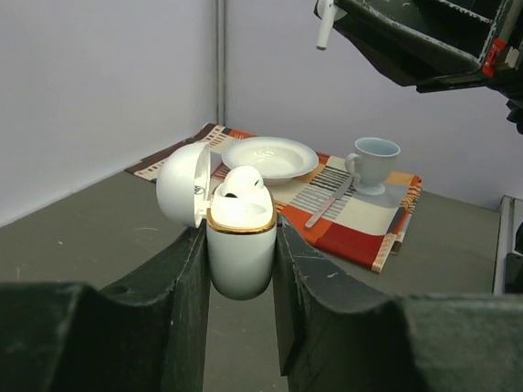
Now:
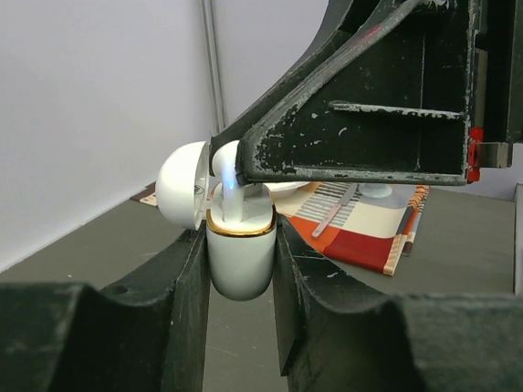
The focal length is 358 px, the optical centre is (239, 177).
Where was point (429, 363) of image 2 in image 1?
on the gripper
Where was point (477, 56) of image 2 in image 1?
moved
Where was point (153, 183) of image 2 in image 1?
[149, 157]
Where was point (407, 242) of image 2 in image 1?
[396, 242]
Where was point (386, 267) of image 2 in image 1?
[375, 264]
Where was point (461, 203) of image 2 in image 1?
[450, 209]
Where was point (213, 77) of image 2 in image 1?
[218, 54]
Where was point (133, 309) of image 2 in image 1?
on the gripper
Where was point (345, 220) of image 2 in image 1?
[338, 213]
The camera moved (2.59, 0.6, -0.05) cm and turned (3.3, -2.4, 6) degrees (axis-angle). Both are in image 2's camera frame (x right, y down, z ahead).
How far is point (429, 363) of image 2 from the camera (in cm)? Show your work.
Same point in image 1: it moves with the camera, so can't triangulate
Depth by eye ≈ 2.9 cm
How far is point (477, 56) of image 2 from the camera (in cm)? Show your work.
Same point in image 1: it moved, so can't triangulate
Depth by eye ≈ 12.2 cm
